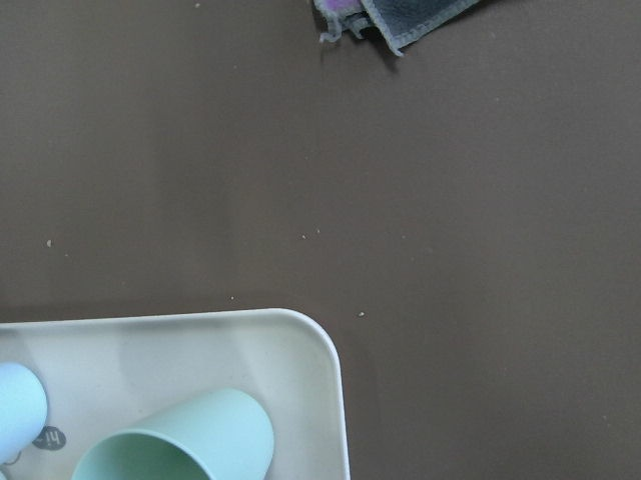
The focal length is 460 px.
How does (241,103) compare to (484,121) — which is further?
(241,103)

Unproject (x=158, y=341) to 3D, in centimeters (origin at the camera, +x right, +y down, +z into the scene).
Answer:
(-9.9, 6.3, 28.1)

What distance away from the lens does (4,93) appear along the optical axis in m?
0.305

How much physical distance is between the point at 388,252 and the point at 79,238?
0.640ft

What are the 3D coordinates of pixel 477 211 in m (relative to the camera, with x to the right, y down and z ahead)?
(0.079, -0.014, 0.236)

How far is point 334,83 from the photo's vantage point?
252 millimetres

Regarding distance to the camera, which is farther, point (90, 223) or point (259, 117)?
point (90, 223)

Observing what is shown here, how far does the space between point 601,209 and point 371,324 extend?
127mm

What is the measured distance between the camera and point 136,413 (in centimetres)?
28.6

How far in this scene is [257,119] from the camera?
10.34 inches

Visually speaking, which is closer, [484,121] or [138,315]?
[484,121]

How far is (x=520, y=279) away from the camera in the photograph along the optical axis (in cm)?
23.2

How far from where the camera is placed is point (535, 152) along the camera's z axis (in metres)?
0.229

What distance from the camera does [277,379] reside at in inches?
10.35

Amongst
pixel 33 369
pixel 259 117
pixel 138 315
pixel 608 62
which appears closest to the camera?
pixel 608 62

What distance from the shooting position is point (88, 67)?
28.8 centimetres

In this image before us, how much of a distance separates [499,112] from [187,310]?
0.205 meters

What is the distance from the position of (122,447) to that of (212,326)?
0.077 metres

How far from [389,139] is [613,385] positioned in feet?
0.539

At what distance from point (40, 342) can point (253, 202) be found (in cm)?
17.4

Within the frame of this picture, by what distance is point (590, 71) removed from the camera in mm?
222

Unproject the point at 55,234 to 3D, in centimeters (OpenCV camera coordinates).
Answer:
(-17.2, -0.3, 29.9)

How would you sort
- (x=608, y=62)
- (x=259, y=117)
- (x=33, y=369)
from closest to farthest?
(x=608, y=62), (x=259, y=117), (x=33, y=369)
